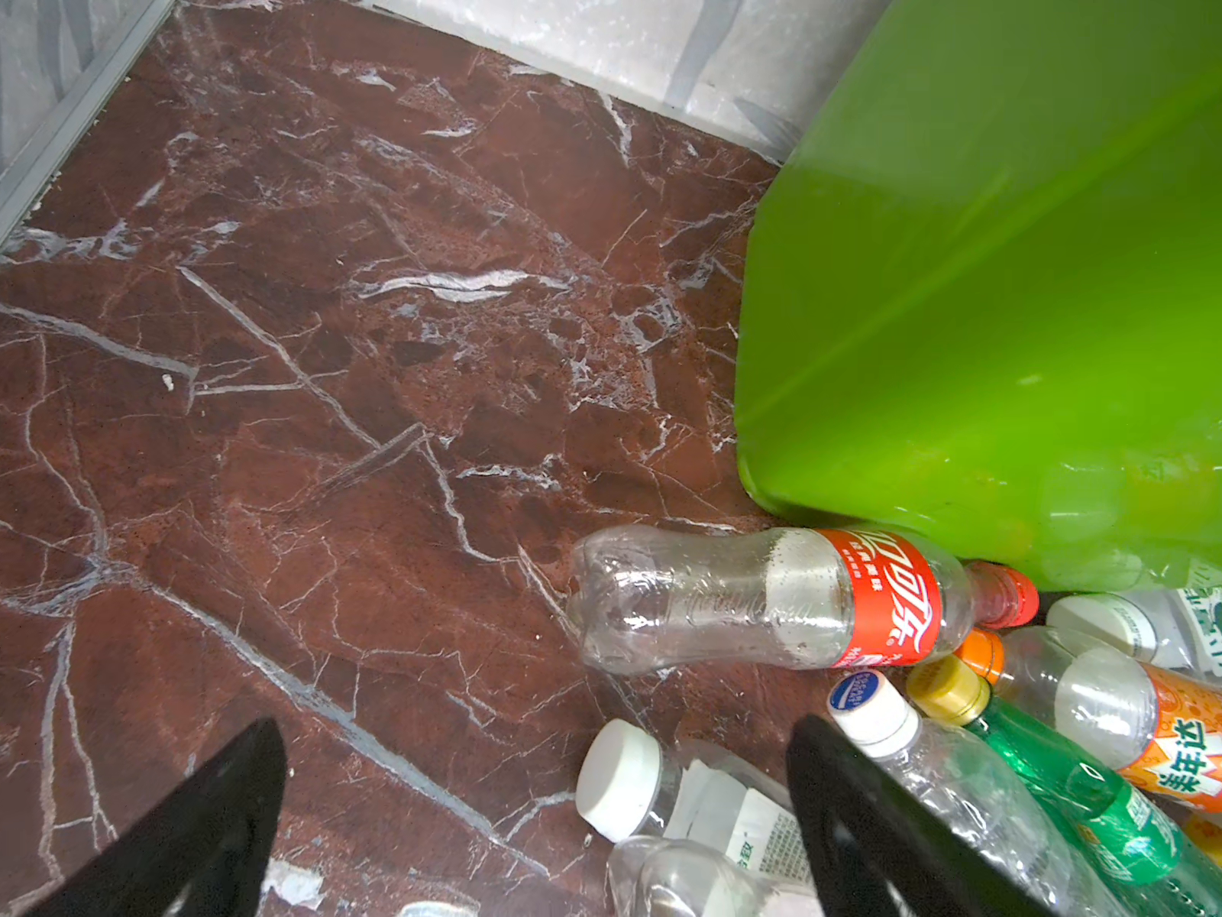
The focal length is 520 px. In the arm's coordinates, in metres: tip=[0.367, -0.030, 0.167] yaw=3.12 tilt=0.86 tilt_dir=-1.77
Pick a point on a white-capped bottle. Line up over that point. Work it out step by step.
White-capped bottle: pixel (934, 759)
Going straight down, the gripper lands at: (461, 705)
Error right in the picture ~ 0.203 m
Error up in the picture ~ -0.022 m
Picture right, in the arm's axes = (cos(yaw), sin(yaw)) = (cos(3.12), sin(3.12)) = (-1.000, 0.022)
Picture up, in the arm's axes = (-sin(yaw), cos(yaw)) = (-0.022, -1.000)
Move = error right * picture right + error up * picture up = 0.203 * (-1.000, 0.022) + (-0.022) * (-0.022, -1.000) = (-0.203, 0.026) m
Goal = tip + move = (0.367, -0.030) + (-0.203, 0.026) = (0.164, -0.004) m
Length of the move = sqrt((-0.203)**2 + 0.026**2) = 0.205 m
Already lined up (within 0.02 m)? 0.205 >= 0.02, so no
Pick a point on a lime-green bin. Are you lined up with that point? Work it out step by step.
Lime-green bin: pixel (1006, 326)
Going straight down, the gripper lands at: (461, 705)
Error right in the picture ~ 0.147 m
Error up in the picture ~ 0.103 m
Picture right, in the arm's axes = (cos(yaw), sin(yaw)) = (cos(3.12), sin(3.12)) = (-1.000, 0.022)
Picture up, in the arm's axes = (-sin(yaw), cos(yaw)) = (-0.022, -1.000)
Move = error right * picture right + error up * picture up = 0.147 * (-1.000, 0.022) + 0.103 * (-0.022, -1.000) = (-0.149, -0.100) m
Goal = tip + move = (0.367, -0.030) + (-0.149, -0.100) = (0.218, -0.130) m
Length of the move = sqrt((-0.149)**2 + (-0.100)**2) = 0.179 m
Lined up (within 0.02 m)? 0.179 >= 0.02, so no
